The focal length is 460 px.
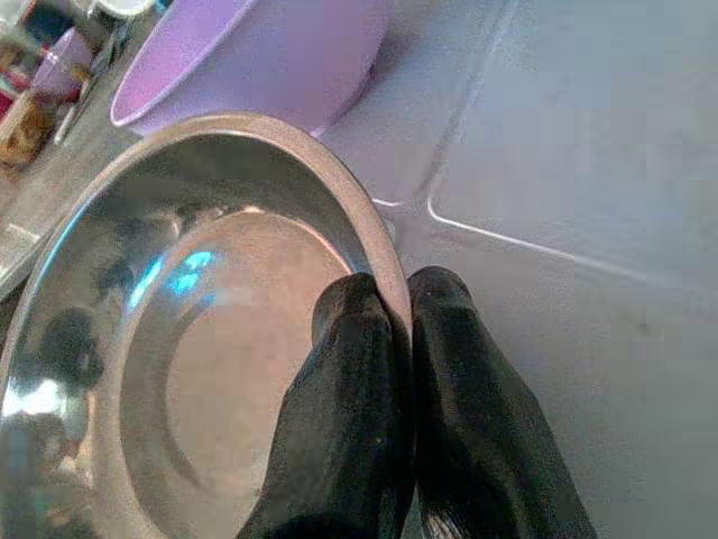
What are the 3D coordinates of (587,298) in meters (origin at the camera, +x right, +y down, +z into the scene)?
(0.067, 0.010, 0.131)

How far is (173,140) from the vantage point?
0.436 ft

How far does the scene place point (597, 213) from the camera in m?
0.143

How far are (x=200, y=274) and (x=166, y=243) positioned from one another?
0.017m

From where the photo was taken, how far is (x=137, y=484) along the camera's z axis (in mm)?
145

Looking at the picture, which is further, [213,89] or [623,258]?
[213,89]

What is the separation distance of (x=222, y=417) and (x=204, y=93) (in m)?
0.139

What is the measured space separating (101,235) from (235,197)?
0.050 metres

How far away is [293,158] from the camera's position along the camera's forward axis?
10.5 centimetres

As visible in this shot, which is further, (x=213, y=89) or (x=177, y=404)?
(x=213, y=89)

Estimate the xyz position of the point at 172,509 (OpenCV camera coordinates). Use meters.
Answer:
(-0.057, 0.076, 0.139)

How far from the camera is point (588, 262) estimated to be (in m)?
0.137

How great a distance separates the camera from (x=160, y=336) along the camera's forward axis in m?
0.161

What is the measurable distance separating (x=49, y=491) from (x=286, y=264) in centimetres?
10.2

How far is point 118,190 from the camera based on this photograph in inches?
5.85

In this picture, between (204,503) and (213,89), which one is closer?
(204,503)

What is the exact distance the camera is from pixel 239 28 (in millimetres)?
182

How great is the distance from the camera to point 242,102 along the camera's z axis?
0.663 ft

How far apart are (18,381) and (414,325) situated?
143mm

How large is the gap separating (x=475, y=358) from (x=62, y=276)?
150 millimetres

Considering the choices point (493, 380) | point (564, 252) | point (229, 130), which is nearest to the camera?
point (493, 380)

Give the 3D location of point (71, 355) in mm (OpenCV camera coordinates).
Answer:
(-99, 32, 157)

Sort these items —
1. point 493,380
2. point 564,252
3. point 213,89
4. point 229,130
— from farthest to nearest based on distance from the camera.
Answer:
point 213,89 → point 564,252 → point 229,130 → point 493,380
